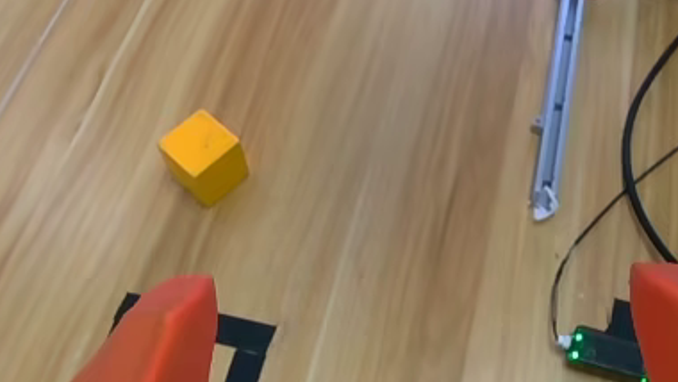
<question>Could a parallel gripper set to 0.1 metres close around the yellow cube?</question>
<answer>yes</answer>
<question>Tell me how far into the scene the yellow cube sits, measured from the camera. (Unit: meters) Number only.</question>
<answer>0.453</answer>
